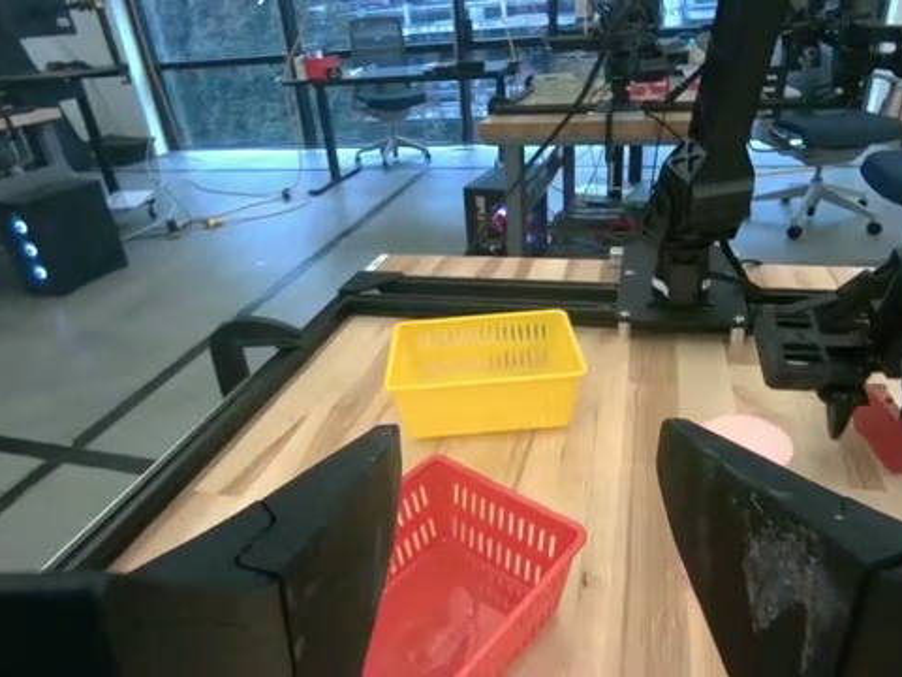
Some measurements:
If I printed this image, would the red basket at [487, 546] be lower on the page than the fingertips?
Yes.
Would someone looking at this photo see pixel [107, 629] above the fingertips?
No.
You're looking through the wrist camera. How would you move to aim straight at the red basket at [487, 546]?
0.7 cm left and 18.3 cm down to line up with the red basket at [487, 546].
